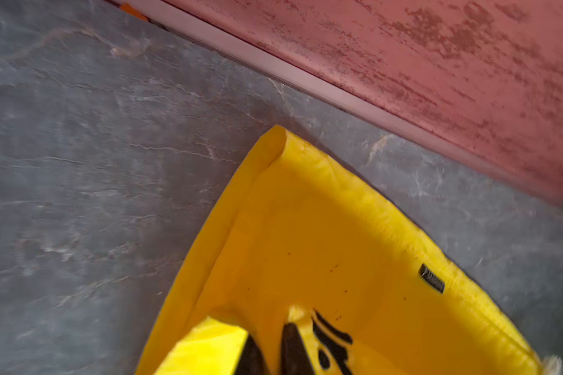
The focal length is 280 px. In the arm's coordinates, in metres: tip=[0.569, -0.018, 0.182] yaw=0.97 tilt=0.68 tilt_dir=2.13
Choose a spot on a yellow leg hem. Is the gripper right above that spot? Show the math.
Yellow leg hem: pixel (350, 245)
Where the gripper would land: (214, 272)
Offset right in the picture ≈ 0.136 m
Offset up in the picture ≈ 0.019 m
Picture right, in the arm's axes = (cos(yaw), sin(yaw)) = (cos(0.97), sin(0.97)) = (0.565, 0.825)
Picture up, in the arm's axes = (-sin(yaw), cos(yaw)) = (-0.825, 0.565)
Move = offset right × picture right + offset up × picture up = 0.136 × (0.565, 0.825) + 0.019 × (-0.825, 0.565) = (0.061, 0.123) m
New position = tip + move = (0.569, -0.018) + (0.061, 0.123) = (0.630, 0.105) m
Length of the move = √(0.061² + 0.123²) = 0.137 m
Lined up (within 0.02 m)? 0.137 ≥ 0.02, so no
